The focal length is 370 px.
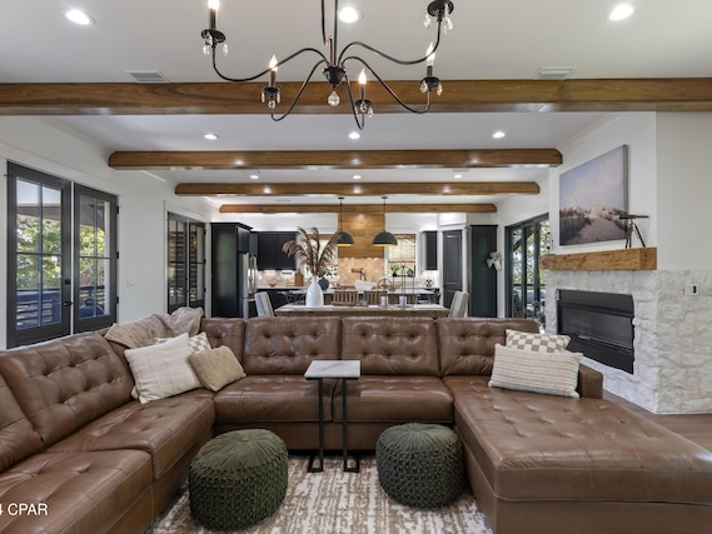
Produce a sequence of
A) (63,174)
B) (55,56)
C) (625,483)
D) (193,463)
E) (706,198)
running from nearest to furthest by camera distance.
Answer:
1. (625,483)
2. (193,463)
3. (55,56)
4. (706,198)
5. (63,174)

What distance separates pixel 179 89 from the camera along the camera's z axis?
10.1 feet

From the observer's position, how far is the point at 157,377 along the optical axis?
2.56m

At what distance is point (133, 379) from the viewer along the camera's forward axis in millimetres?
2586

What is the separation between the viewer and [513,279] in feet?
25.6

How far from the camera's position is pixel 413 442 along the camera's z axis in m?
2.05

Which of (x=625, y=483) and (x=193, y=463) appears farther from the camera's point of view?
(x=193, y=463)

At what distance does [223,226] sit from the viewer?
8.05 metres

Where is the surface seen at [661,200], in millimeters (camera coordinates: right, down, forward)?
(2757, -598, 3329)

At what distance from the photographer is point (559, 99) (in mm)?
3027

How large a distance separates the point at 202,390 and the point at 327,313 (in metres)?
2.36

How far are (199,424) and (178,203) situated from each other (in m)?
5.41

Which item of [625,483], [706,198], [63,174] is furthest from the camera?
[63,174]

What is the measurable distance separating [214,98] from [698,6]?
3353 millimetres

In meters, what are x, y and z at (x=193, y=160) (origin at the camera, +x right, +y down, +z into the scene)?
(-2.18, -1.42, 4.98)

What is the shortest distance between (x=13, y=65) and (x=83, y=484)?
10.3 feet

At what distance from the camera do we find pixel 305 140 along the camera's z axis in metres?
4.54

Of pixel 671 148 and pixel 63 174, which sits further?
pixel 63 174

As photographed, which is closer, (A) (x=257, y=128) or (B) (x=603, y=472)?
(B) (x=603, y=472)

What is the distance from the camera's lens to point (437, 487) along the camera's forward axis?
1999 millimetres

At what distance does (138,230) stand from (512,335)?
5194 mm

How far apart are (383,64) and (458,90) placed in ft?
2.24

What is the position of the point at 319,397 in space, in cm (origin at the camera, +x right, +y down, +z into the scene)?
(-24, 87, 247)
